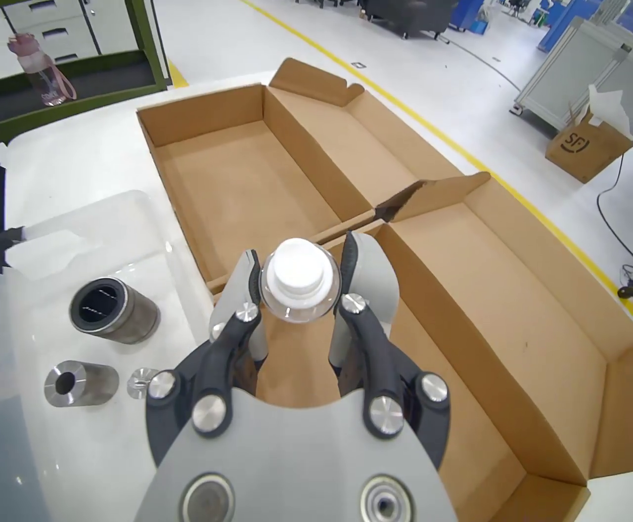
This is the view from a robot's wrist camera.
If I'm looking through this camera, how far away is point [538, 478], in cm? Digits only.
20.2
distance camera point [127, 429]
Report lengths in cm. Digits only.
21.2
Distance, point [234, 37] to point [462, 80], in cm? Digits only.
213.4
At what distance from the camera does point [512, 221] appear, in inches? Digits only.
13.6
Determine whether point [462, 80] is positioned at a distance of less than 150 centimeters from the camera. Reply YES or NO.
NO
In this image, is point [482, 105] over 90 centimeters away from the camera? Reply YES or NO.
YES
